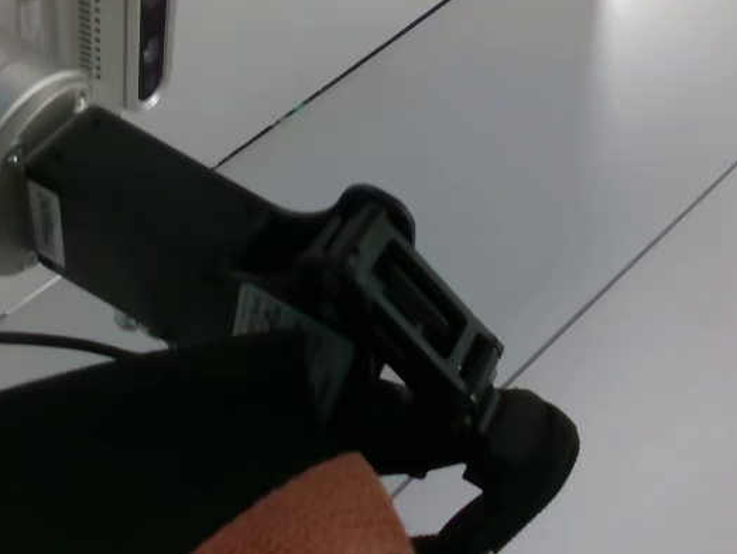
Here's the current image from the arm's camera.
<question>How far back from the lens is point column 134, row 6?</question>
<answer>Around 274 millimetres.</answer>
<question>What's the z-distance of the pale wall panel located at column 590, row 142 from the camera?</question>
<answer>Its depth is about 765 millimetres.</answer>
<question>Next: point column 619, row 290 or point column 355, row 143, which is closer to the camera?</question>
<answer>Point column 619, row 290 is the nearer one.</answer>
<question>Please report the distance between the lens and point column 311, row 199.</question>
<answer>Its depth is about 808 millimetres.</answer>
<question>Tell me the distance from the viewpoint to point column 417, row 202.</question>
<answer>Looks like 768 millimetres.</answer>
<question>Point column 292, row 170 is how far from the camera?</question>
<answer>848 millimetres from the camera.</answer>
